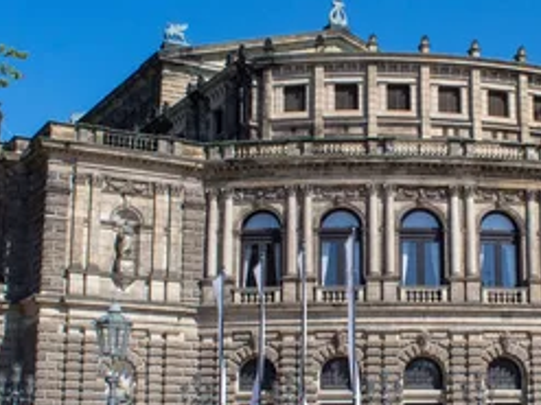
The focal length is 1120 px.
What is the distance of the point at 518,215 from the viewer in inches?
2069

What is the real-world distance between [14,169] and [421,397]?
71.1 feet

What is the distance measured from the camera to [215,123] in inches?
2367

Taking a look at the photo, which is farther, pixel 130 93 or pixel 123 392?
pixel 130 93

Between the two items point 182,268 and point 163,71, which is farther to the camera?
point 163,71

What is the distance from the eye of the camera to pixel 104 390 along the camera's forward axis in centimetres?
4843

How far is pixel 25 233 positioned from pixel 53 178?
4.16 m

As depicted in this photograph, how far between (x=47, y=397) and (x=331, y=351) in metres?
12.4

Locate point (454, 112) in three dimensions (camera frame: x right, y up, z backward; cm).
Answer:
(964, 472, -5794)

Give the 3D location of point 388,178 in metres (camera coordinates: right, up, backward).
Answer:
(5.51, 1.13, -51.72)

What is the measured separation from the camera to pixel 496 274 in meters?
52.6

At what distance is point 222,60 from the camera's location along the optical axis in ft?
219

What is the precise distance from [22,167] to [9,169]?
1496mm

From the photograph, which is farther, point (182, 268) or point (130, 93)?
point (130, 93)

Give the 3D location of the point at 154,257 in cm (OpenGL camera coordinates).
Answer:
(-518, -247, -5107)

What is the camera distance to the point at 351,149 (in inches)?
2107

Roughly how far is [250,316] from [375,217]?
7274 millimetres

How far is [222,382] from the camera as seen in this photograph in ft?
146

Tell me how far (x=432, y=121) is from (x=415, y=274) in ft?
30.5

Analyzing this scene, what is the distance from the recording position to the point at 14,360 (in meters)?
50.3

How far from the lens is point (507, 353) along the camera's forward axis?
50.6 m
